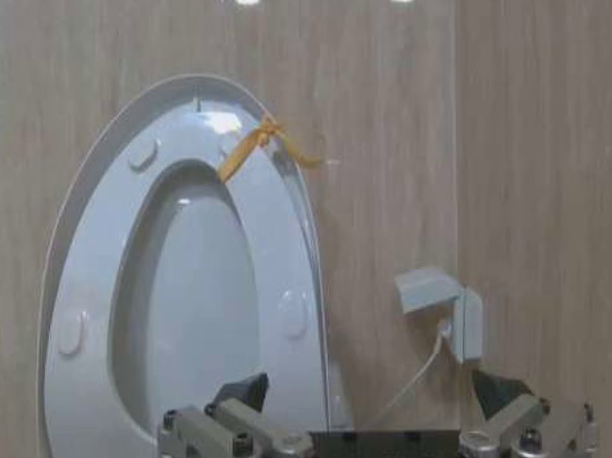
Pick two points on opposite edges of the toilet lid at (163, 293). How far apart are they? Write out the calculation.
Real size ≈ 35.9 cm
Edge pixels: (42, 301), (319, 283)
Size in the image = sqrt((319 - 42)^2 + (301 - 283)^2) = 278 px
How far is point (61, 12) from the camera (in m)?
0.835
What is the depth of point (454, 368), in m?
0.944
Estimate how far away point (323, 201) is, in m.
0.926
